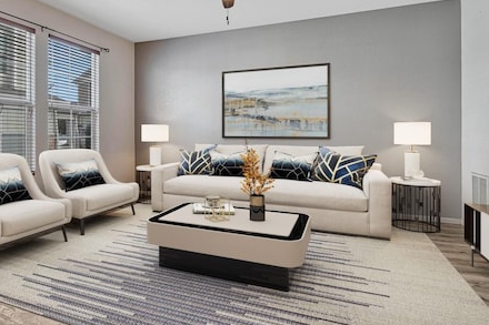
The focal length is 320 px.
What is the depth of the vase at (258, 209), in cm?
263.9
